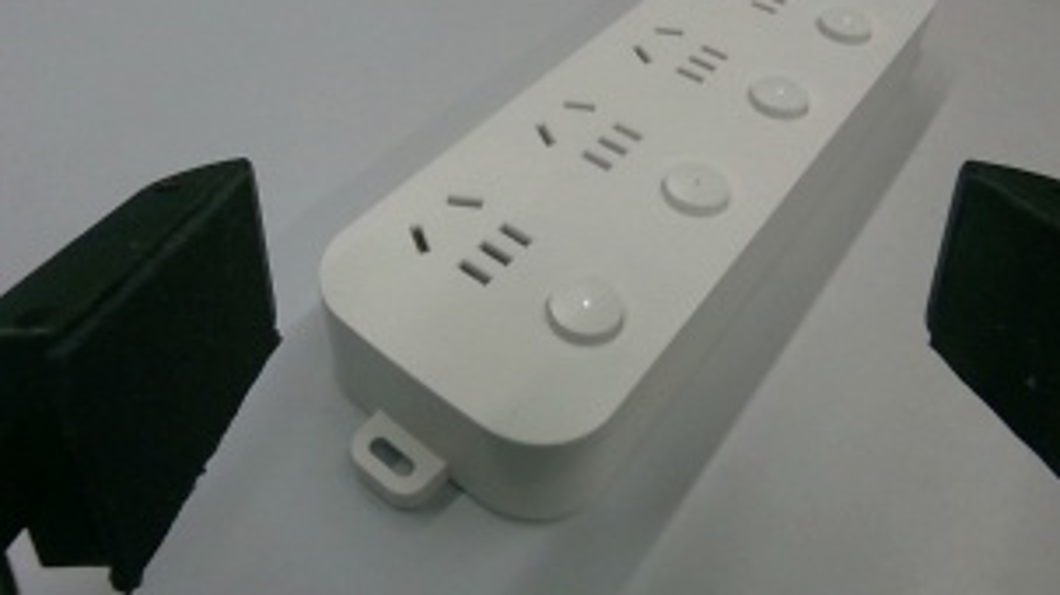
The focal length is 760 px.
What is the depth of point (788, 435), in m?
0.163
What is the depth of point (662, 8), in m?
0.219
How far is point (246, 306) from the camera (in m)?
0.088
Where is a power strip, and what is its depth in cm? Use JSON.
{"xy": [536, 281], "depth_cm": 15.1}
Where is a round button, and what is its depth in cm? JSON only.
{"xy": [585, 306], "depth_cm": 14.6}
